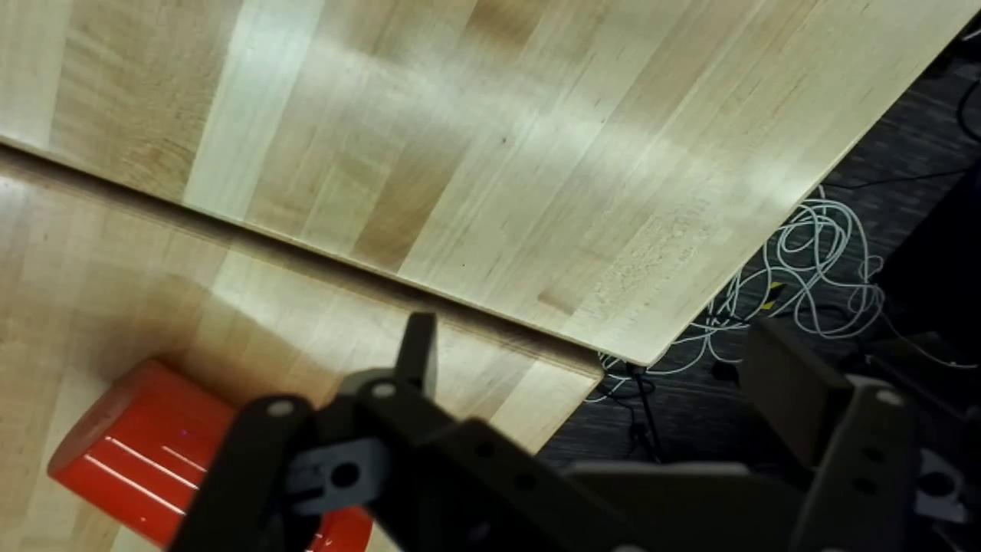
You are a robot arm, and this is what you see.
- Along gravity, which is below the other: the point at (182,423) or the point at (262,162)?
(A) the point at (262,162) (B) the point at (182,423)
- A
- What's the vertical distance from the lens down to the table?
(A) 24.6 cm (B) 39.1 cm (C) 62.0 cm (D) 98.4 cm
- A
